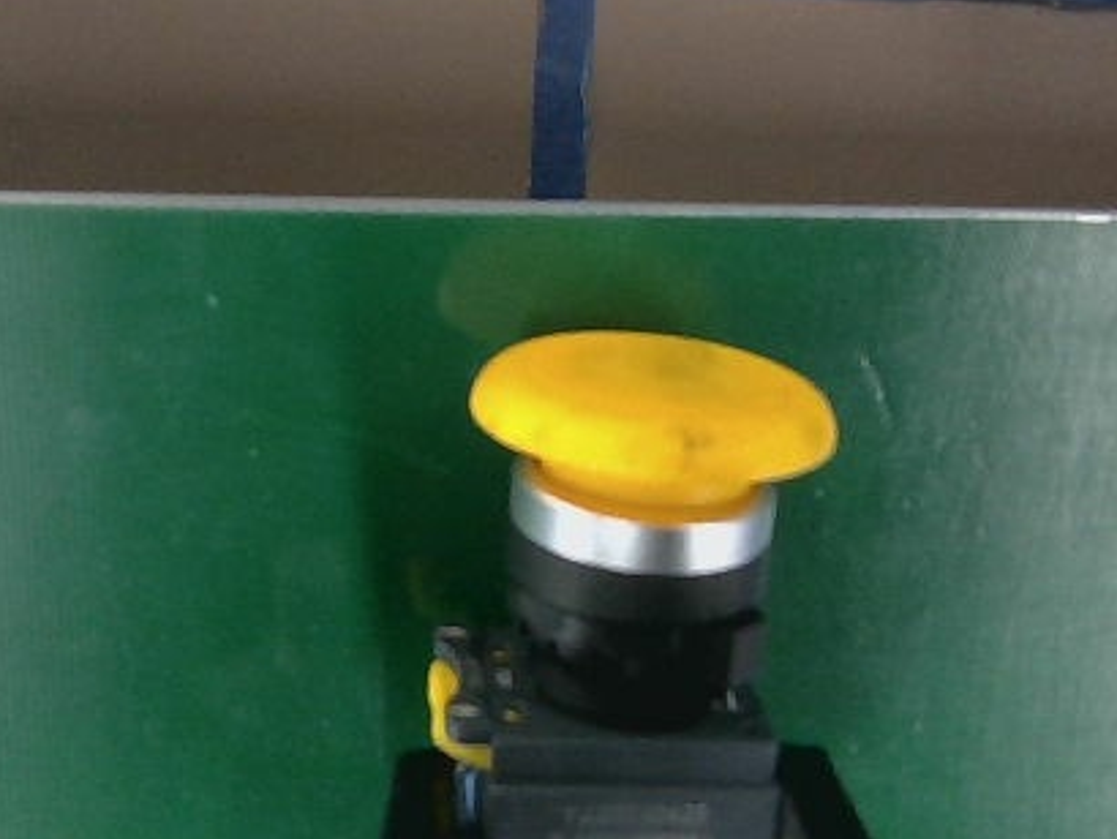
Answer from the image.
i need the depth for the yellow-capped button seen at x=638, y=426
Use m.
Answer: 0.137 m
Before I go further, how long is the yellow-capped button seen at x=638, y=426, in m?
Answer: 0.042 m
